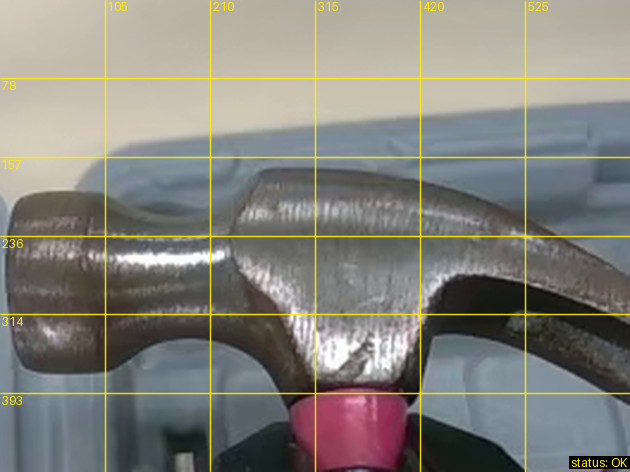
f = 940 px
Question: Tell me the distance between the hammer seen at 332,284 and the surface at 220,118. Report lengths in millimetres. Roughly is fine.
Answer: The real-world distance between the hammer seen at 332,284 and the surface at 220,118 is approximately 110 mm.

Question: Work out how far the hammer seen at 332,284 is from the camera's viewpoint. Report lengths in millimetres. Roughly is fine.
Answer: The hammer seen at 332,284 lies at roughly 95 mm from the camera.

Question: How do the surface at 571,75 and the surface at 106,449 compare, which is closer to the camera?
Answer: Between the surface at 571,75 and the surface at 106,449, the one that comes first in depth is the surface at 106,449.

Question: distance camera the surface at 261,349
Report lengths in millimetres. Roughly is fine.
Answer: The surface at 261,349 has a depth from the camera of 97 mm.

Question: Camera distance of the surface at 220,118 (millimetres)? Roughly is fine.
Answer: The distance between the camera and the surface at 220,118 comes out to 199 mm.

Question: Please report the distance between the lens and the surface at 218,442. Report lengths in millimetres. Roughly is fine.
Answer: The surface at 218,442 appears at a camera distance of 155 mm.

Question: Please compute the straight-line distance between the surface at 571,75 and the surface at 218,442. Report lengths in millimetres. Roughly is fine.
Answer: The actual distance between the surface at 571,75 and the surface at 218,442 is close to 107 mm.

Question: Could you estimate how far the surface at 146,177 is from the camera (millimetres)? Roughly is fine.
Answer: The photo places the surface at 146,177 at a depth of 169 mm.

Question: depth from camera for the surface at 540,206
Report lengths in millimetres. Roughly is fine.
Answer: In this image, the depth of the surface at 540,206 is roughly 173 mm.

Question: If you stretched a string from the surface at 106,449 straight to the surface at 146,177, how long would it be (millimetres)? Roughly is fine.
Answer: From the surface at 106,449 to the surface at 146,177 it is 49 mm.

